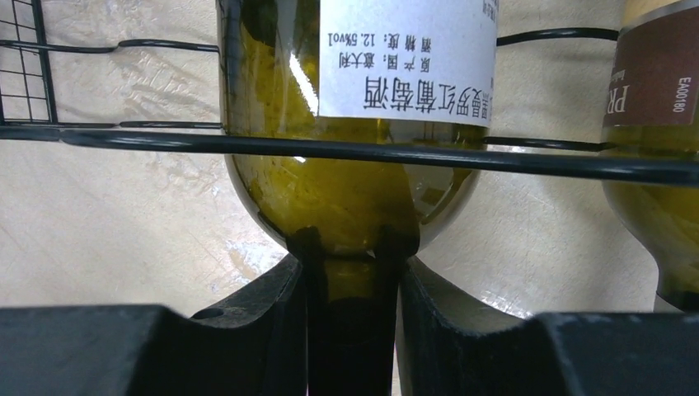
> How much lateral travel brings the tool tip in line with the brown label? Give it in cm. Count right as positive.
7.8
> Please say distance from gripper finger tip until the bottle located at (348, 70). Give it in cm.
8.6
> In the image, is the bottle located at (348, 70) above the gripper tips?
yes
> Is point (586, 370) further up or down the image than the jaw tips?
down
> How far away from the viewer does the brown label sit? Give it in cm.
9.0
